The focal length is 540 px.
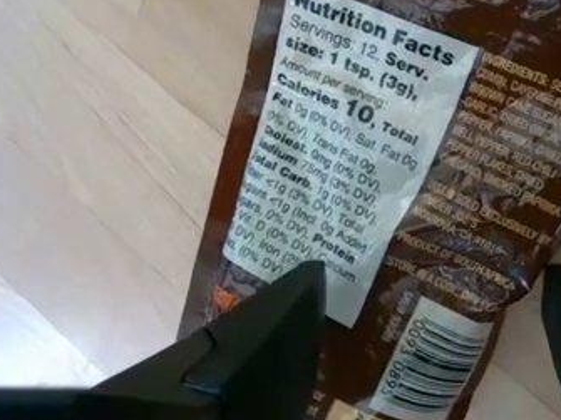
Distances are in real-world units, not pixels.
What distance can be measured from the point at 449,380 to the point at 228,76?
7.9 cm

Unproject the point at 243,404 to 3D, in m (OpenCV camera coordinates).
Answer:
(-0.004, 0.022, 0.065)

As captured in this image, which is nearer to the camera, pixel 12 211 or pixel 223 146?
pixel 223 146

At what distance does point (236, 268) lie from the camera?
126 millimetres

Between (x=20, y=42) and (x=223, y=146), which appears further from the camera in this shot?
(x=20, y=42)

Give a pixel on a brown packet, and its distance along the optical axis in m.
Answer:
(412,136), 0.097 m

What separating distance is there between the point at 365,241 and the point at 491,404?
4.4 cm

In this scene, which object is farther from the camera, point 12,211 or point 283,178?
point 12,211

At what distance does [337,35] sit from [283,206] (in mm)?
37

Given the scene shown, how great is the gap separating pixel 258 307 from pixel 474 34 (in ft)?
0.19

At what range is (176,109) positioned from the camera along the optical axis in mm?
130

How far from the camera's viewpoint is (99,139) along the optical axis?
0.15 meters

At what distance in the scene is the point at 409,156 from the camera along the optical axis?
0.324ft

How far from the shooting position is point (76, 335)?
17.3 centimetres

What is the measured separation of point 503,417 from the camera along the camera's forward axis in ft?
0.36

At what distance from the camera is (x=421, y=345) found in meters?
0.10

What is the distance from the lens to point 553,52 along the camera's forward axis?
0.272 feet

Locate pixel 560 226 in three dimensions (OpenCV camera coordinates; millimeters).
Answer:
(50, 3, 90)
